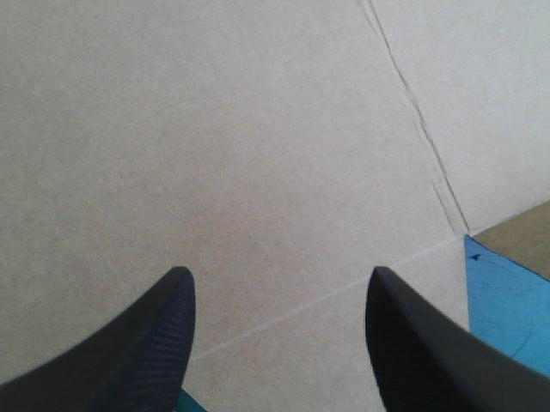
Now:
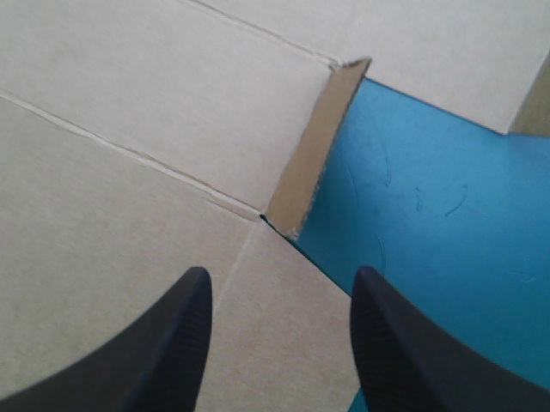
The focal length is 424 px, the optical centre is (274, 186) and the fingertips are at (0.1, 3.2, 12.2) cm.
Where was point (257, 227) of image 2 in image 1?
[453, 242]
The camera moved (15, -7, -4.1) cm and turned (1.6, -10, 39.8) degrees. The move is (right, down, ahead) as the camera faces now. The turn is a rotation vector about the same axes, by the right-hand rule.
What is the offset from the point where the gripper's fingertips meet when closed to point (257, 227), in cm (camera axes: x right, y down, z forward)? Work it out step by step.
In image 1: (453, 242)
Lens distortion: small
Without the rotation = (453, 242) rotated by (-1.6, 10, -39.8) degrees = (540, 93)
Parallax in x = 540 - 257 = 283 px
Pixels from centre = 540 - 274 = 266 px
Depth = (focal length * move right - pixels from centre * move ahead) / parallax = (424 * 15 - 266 * (-4.1)) / 283 = (6360 - (-1090.6)) / 283 = 7450.6 / 283 = 26.3 cm
Right of the camera = (x - centre x) * depth / focal length = (257 - 274) * 26.3 / 424 = -1.1 cm
Down from the camera = (y - centre y) * depth / focal length = (227 - 186) * 26.3 / 424 = 2.5 cm
Offset = (right, down, depth) - fingertips = (-1.1, 2.5, 26.3) - (0.1, 3.2, 12.2) = (-1.2, -0.7, 14.1) cm
Would closing now pinch that exact spot? no
